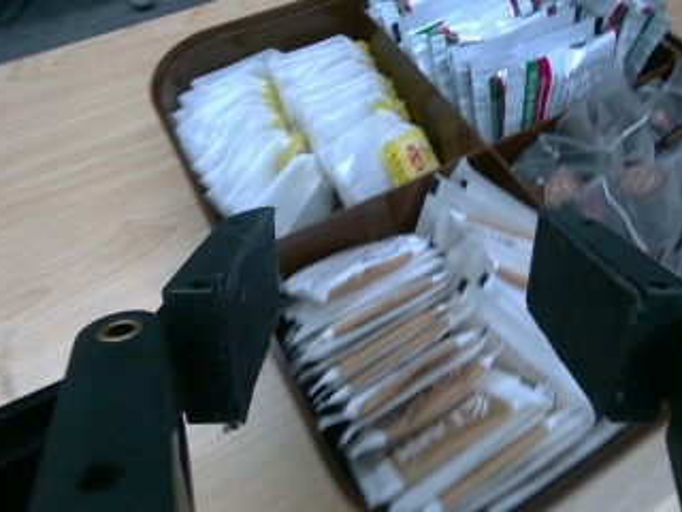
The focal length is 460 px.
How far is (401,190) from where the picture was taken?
0.199m

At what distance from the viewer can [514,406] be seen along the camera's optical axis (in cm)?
15.1

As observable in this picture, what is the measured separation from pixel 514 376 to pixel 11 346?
22.4 cm

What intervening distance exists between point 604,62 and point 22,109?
342 mm

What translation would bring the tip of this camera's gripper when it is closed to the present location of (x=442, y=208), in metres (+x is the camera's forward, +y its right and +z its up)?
(0.095, 0.033, 0.017)

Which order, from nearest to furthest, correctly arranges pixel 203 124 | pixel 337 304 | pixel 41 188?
pixel 337 304, pixel 203 124, pixel 41 188

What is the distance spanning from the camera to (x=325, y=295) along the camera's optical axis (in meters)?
0.171

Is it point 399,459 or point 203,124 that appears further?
point 203,124

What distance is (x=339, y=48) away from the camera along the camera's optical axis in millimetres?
261

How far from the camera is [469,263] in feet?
0.595

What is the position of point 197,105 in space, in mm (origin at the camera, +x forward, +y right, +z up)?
(239, -72, 76)

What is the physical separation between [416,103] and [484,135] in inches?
1.62

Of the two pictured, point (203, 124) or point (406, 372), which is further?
point (203, 124)

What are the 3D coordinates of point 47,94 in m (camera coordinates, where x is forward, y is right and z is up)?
(0.310, -0.188, 0.104)

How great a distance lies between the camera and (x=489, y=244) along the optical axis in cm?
18.3

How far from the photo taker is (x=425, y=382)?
15.8 cm

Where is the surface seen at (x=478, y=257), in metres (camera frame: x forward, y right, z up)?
(0.181, 0.055, 0.000)

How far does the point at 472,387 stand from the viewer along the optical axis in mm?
156

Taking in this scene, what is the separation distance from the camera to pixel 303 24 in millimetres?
257

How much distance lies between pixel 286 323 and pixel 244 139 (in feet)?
0.327

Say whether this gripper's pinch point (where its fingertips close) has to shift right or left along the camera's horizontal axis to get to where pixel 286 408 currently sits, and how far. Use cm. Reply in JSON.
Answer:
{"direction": "left", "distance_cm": 3.6}

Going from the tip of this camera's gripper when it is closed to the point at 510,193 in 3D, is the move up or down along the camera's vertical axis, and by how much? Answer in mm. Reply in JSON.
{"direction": "up", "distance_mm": 24}

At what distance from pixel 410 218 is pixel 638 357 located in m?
0.145

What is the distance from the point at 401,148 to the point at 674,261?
0.434 feet

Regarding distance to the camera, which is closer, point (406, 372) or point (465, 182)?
point (406, 372)

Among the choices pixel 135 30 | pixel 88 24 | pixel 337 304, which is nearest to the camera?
pixel 337 304

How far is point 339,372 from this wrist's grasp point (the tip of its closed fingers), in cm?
7.0
